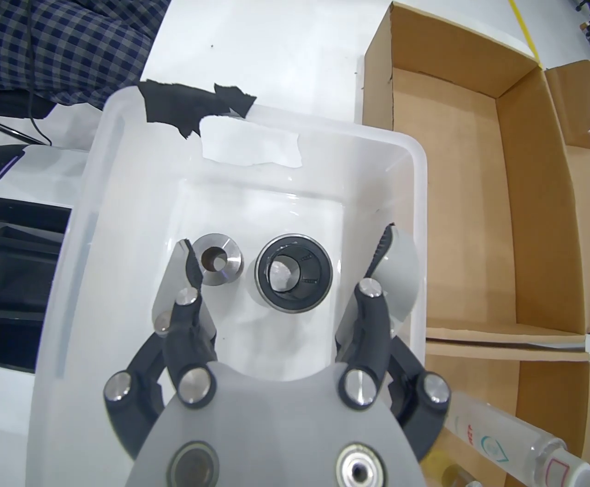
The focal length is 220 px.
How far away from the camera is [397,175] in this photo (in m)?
0.15

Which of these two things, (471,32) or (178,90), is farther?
(471,32)

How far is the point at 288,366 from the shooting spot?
19.9cm

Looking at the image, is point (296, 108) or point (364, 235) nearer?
point (364, 235)

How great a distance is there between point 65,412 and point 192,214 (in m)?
0.16

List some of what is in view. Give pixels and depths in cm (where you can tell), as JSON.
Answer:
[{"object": "small metal bushing", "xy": [217, 258], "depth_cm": 16.5}, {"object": "black bearing ring", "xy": [292, 273]}]

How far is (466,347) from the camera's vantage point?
151 millimetres

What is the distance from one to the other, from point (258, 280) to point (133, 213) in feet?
0.38

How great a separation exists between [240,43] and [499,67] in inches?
12.83

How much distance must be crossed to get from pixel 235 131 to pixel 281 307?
0.12 metres

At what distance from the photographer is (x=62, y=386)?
10.3cm

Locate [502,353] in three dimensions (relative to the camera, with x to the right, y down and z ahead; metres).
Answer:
(0.165, 0.089, 0.154)

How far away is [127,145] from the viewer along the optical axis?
13.8 cm

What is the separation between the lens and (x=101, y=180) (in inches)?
4.68

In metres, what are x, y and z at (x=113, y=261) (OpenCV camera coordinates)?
(-0.122, 0.017, 0.150)

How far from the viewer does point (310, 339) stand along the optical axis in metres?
0.20

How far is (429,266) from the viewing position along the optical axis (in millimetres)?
229

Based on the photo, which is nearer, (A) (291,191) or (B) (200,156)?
(B) (200,156)
